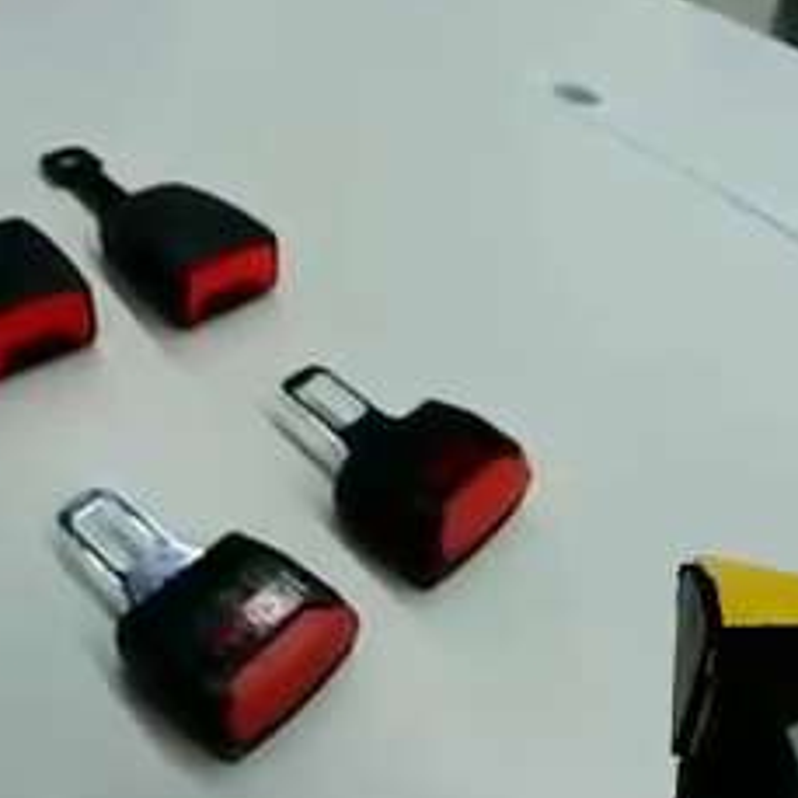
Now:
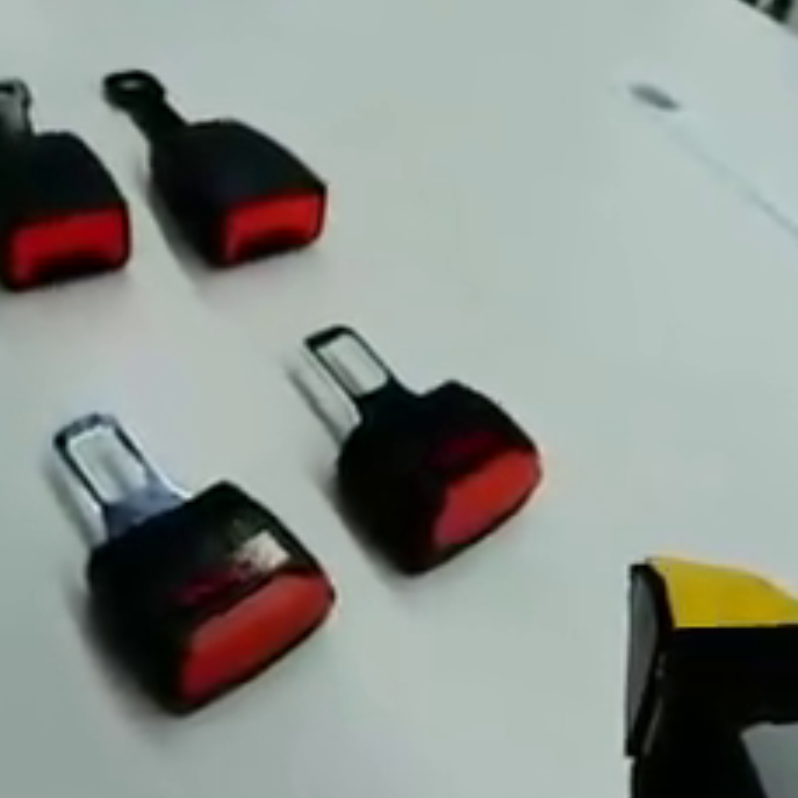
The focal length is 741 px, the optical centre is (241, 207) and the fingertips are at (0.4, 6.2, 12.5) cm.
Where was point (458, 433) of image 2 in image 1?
[444, 449]
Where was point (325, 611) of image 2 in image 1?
[353, 638]
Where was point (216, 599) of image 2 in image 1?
[247, 645]
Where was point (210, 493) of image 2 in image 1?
[220, 545]
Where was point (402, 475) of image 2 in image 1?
[397, 498]
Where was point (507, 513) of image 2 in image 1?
[504, 517]
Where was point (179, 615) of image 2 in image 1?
[213, 665]
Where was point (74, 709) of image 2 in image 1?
[128, 768]
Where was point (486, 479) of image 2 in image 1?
[479, 487]
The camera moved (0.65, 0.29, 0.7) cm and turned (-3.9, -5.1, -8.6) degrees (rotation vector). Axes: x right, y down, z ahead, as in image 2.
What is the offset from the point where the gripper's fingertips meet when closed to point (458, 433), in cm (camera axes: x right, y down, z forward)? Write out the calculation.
In image 1: (444, 449)
Lens distortion: too large to triangulate
Estimated depth ~ 20.3 cm
Right of the camera ~ 6.3 cm
Down from the camera ~ 6.6 cm
Offset = (right, down, depth) - fingertips = (6.3, 6.6, 20.3) - (0.4, 6.2, 12.5) = (5.9, 0.4, 7.8) cm
Between the fingers? no
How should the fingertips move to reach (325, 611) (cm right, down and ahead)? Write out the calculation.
In image 1: (353, 638)
Lens distortion: too large to triangulate
Estimated depth ~ 17.0 cm
Right of the camera ~ 2.2 cm
Down from the camera ~ 10.4 cm
Offset = (right, down, depth) - fingertips = (2.2, 10.4, 17.0) - (0.4, 6.2, 12.5) = (1.8, 4.2, 4.5) cm
Between the fingers? no
